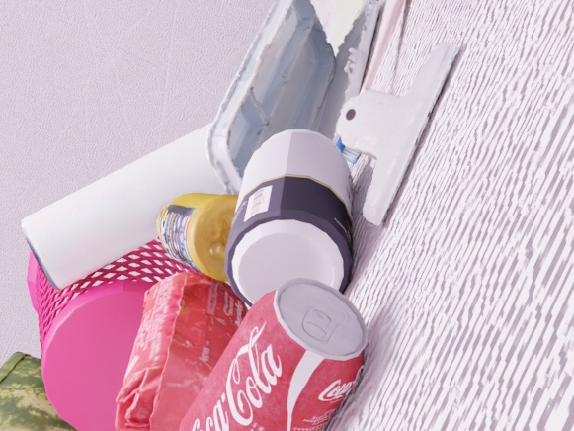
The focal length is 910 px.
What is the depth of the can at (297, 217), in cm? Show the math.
Edge pixels: (286, 130), (286, 282)
Real size ≈ 8.5 cm
Apparent size = 282 − 130 = 152 px
Distance = focal length × real size ÷ apparent size = 910 × 8.5 ÷ 152 = 50.9 cm
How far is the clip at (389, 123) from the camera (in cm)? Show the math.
Edge pixels: (444, 42), (367, 222)
Real size ≈ 10.2 cm
Apparent size = √((444 − 367)² + (222 − 42)²) = 196 px
Distance = focal length × real size ÷ apparent size = 910 × 10.2 ÷ 196 = 47.4 cm
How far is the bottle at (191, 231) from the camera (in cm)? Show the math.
Edge pixels: (217, 194), (217, 280)
Real size ≈ 6.0 cm
Apparent size = 280 − 194 = 86 px
Distance = focal length × real size ÷ apparent size = 910 × 6.0 ÷ 86 = 63.5 cm
